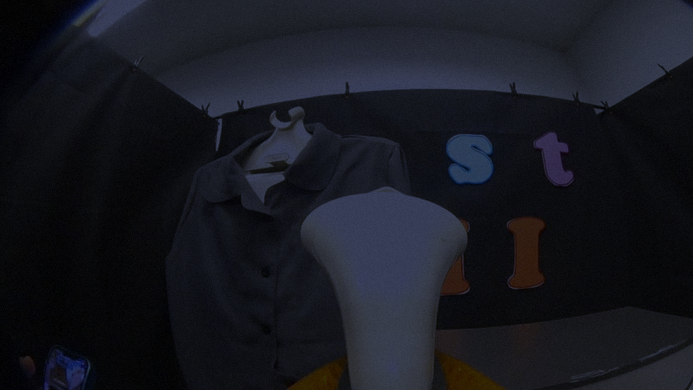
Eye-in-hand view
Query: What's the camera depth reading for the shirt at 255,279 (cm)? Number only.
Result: 40.0
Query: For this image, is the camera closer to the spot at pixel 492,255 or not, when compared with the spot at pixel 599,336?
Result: no
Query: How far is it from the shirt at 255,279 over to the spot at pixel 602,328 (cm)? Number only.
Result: 65.8
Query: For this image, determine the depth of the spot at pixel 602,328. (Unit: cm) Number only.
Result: 32.1
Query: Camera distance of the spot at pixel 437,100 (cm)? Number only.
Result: 122.2
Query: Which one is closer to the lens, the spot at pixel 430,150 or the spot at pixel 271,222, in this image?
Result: spot at pixel 271,222
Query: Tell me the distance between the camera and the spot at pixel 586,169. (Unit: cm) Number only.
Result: 97.6
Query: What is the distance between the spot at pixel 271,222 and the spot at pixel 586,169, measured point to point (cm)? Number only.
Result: 134.5
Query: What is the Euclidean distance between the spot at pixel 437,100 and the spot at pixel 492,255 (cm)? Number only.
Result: 83.3
